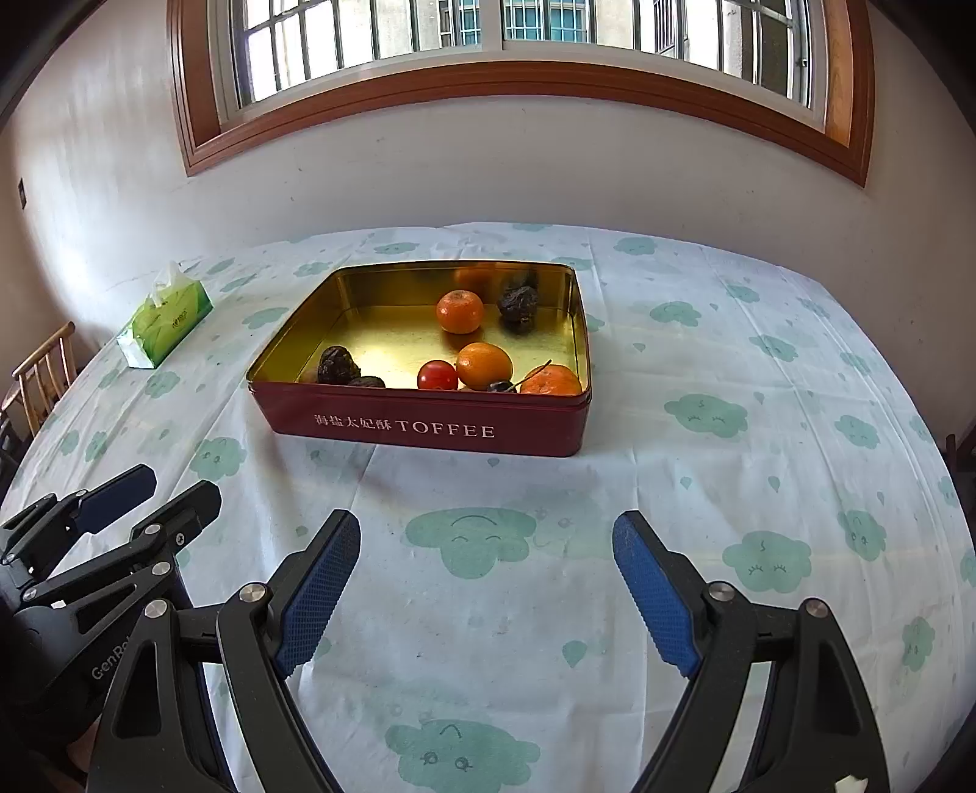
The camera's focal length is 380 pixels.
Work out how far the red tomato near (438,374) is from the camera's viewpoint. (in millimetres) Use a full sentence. In this image, the depth of the red tomato near (438,374) is roughly 256 millimetres.
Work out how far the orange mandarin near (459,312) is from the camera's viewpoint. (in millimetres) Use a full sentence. In this image, the depth of the orange mandarin near (459,312) is roughly 315 millimetres.
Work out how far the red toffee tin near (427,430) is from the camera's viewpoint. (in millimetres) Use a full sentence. In this image, the depth of the red toffee tin near (427,430) is roughly 231 millimetres.
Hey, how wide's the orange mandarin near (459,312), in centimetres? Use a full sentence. The orange mandarin near (459,312) is approximately 4.3 centimetres in width.
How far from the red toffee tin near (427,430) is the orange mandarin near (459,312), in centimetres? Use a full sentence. The 3D distance between the orange mandarin near (459,312) and the red toffee tin near (427,430) comes to 13.0 centimetres.
